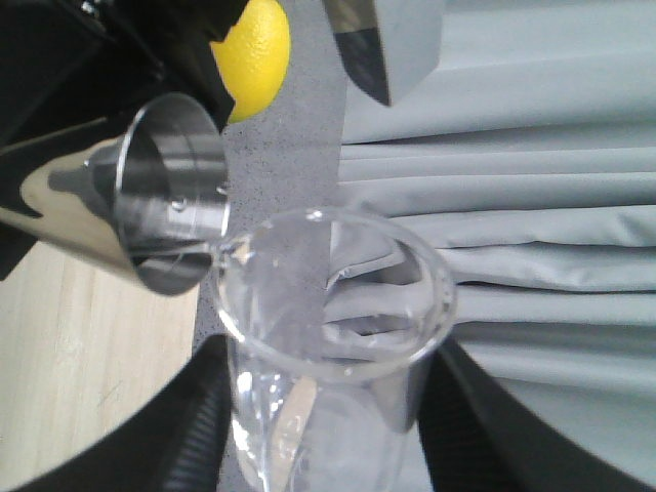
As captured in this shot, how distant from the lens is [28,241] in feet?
0.452

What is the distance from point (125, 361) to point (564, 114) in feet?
1.862

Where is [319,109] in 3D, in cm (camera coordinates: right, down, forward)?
(-1.6, -15.4, 61.2)

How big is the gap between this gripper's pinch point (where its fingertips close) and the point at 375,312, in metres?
0.031

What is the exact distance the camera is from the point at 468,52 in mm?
686

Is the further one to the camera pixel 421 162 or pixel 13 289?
pixel 421 162

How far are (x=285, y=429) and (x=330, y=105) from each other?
1.899 feet

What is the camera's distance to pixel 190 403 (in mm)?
85

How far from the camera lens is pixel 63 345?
0.808 ft

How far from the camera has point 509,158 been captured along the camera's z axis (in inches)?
23.90

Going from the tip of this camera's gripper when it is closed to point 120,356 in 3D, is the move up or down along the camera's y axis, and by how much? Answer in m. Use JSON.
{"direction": "down", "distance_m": 0.036}

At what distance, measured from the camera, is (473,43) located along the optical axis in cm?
69.3

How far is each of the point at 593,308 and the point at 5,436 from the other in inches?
20.95

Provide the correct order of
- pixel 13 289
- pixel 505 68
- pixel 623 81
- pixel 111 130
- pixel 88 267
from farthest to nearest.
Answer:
1. pixel 505 68
2. pixel 623 81
3. pixel 88 267
4. pixel 13 289
5. pixel 111 130

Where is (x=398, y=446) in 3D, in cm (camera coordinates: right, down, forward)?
(1.6, 5.0, 12.0)

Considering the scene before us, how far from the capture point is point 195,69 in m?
0.165

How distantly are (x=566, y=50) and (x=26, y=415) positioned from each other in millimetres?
685

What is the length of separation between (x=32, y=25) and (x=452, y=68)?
635 mm

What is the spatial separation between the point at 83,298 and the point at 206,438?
19.5 cm

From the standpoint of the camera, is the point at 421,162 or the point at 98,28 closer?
the point at 98,28

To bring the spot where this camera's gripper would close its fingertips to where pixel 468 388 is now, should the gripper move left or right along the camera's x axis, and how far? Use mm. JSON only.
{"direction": "right", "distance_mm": 24}

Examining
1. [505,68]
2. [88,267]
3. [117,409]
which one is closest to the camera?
[88,267]

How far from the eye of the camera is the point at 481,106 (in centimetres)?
64.3

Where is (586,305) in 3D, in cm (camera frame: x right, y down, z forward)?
(27.4, 7.6, 54.5)

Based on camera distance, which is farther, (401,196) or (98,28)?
(401,196)

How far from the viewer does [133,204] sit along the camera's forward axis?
0.113m

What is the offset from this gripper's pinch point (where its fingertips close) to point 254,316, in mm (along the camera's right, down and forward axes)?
(-20, -12, 7)
